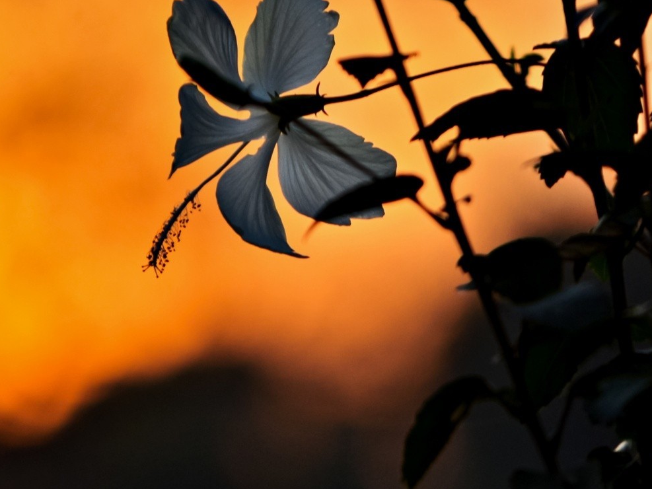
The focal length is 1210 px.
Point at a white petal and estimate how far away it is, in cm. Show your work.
Position in the image: (253, 201)
Endpoints: (244, 158), (264, 248)
Size in the image = √((264 − 244)² + (248 − 158)²) = 92 px
Physical size ≈ 3.5 cm
Distance from the camera = focal length × physical size / size in the image = 1210 × 3.5 / 92 = 46.0 cm
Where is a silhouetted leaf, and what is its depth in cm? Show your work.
Position in the image: (496, 116)
Endpoints: (416, 135), (554, 107)
Size in the image = √((554 − 416)² + (135 − 107)²) = 141 px
Physical size ≈ 4.5 cm
Distance from the camera = focal length × physical size / size in the image = 1210 × 4.5 / 141 = 38.6 cm
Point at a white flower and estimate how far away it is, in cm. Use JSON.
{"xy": [259, 89], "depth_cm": 49.0}
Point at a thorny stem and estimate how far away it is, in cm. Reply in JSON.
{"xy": [436, 158], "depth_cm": 37.4}
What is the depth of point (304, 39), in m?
0.463
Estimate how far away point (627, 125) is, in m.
0.386
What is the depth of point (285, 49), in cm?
47.3
